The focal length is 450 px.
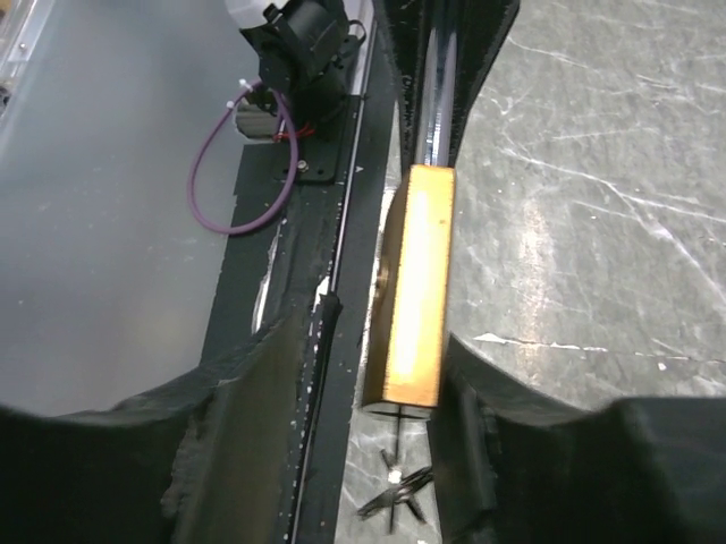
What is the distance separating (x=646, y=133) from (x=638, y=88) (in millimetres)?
54

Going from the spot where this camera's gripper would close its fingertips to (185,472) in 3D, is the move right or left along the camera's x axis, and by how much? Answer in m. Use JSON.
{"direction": "left", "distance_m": 0.021}

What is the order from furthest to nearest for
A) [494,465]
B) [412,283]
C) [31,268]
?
[31,268] → [412,283] → [494,465]

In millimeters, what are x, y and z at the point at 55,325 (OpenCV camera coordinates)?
(-343, 61, 479)

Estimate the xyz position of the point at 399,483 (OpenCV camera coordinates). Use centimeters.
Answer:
(2.4, 17.8, 37.0)

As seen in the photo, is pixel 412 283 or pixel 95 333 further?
pixel 95 333

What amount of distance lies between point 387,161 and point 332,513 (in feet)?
1.13

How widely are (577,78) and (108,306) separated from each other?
0.56 metres

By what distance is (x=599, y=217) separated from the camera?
41.5 centimetres

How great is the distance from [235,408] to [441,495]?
0.166 ft

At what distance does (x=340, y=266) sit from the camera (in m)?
0.45

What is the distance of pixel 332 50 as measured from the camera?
41.0 cm

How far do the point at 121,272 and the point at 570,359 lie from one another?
1.514ft

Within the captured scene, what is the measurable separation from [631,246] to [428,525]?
0.30 meters

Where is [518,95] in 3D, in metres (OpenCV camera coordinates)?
(0.158, -0.186, 0.475)

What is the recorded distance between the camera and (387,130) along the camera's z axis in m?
0.49

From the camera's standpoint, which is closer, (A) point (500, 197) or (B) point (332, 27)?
(B) point (332, 27)

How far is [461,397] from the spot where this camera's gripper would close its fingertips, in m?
0.07

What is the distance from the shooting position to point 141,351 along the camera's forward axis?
449 millimetres

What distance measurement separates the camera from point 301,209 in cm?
47.3

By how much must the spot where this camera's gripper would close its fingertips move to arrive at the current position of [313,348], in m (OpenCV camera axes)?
(-0.049, 0.056, 0.271)

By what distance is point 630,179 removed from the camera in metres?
0.42

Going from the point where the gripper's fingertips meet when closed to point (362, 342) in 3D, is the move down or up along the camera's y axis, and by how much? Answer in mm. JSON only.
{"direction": "down", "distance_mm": 50}

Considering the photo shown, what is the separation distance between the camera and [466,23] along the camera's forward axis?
122 millimetres

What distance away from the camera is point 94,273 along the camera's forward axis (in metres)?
0.49

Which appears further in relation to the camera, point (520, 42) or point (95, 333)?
point (520, 42)

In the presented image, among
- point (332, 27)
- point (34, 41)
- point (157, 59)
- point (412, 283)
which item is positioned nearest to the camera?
point (412, 283)
